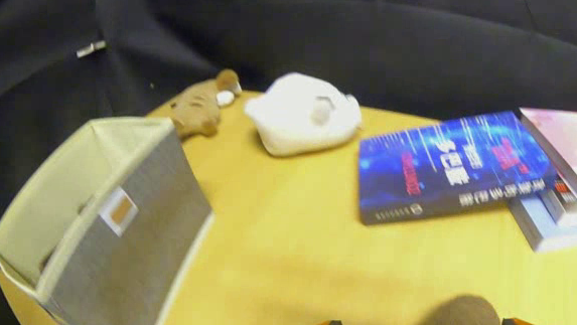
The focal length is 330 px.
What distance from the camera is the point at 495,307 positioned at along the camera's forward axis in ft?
0.908

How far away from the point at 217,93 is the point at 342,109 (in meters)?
0.380

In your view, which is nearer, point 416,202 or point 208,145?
point 416,202

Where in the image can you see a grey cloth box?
(111, 232)

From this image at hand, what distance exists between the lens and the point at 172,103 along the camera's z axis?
0.857 m

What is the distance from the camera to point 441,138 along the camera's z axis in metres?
0.457

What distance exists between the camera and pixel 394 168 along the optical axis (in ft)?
1.450

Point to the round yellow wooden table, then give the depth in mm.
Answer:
(297, 262), 397 mm

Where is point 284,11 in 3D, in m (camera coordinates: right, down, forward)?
(-0.046, -0.405, 0.721)

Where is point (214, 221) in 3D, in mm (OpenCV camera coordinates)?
(-114, 95, 482)

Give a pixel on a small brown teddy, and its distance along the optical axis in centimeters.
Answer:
(200, 104), 71.5 centimeters

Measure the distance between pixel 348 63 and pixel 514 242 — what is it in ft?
1.882

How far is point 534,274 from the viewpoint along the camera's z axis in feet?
0.972

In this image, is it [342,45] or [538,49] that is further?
[342,45]

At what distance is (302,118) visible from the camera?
523mm

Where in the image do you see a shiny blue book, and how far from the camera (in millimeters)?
(453, 167), 396 millimeters

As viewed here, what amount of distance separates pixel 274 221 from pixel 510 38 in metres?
0.601

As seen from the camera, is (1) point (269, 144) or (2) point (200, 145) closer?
(1) point (269, 144)

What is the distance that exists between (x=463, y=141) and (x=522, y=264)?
223 millimetres

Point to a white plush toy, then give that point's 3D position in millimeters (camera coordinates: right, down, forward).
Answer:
[301, 114], at (18, -87, 523)

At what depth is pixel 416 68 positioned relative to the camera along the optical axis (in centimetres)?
66.7

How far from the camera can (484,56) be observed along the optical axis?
1.888ft
